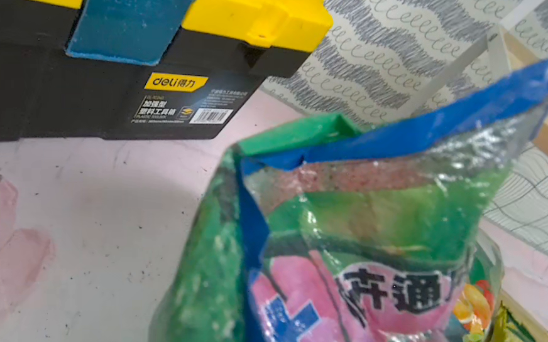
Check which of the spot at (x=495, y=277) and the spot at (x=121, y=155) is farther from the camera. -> The spot at (x=495, y=277).
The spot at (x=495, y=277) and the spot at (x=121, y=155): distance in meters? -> Approximately 0.331 meters.
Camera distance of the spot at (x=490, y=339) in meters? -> Approximately 0.454 meters.
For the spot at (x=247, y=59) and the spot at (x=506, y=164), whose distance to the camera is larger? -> The spot at (x=247, y=59).
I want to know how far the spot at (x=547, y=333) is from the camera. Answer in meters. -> Approximately 0.543 meters.
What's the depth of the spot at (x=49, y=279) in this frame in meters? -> Approximately 0.243 meters.
